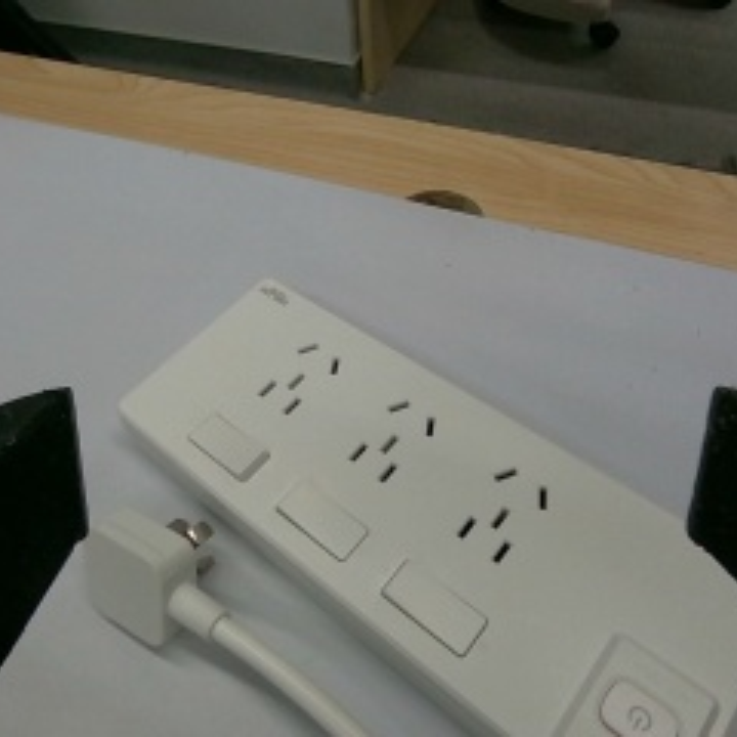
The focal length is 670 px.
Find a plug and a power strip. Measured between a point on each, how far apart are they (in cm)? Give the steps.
Plug: at (142, 554), depth ≈ 19.8 cm
Power strip: at (526, 584), depth ≈ 19.6 cm
Offset across the image ≈ 11.4 cm
Depth offset = 19.8 - 19.6 = 0.2 cm
Total distance = sqrt(offset across the image^2 + depth offset^2) = sqrt(11.4^2 + 0.2^2) = 11.4 cm
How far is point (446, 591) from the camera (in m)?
0.196
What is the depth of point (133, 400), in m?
0.250
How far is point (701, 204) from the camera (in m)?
0.348
